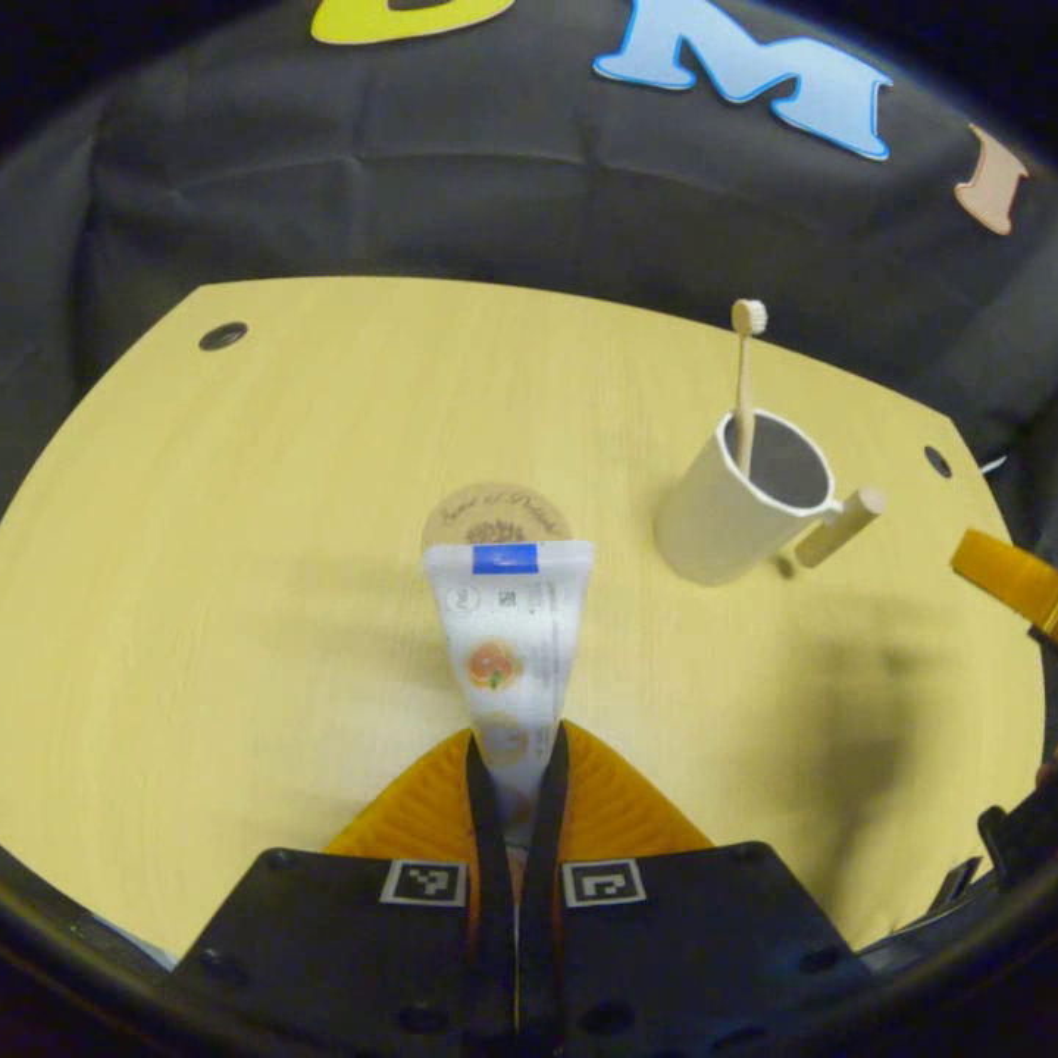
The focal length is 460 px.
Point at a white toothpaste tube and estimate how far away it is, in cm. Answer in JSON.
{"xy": [507, 585], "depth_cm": 10.3}
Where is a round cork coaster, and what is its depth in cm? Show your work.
Position in the image: (494, 512)
Edges: (427, 517), (556, 509)
Size in the image = sqrt((556 - 427)^2 + (517 - 509)^2) = 129 px
Actual size: about 10.3 cm
Distance from the camera = focal length * actual size / size in the image = 460 * 10.3 / 129 = 36.7 cm
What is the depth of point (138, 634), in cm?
26.1
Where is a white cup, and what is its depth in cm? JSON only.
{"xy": [729, 519], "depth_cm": 28.2}
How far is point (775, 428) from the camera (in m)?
0.30
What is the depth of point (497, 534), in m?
0.35
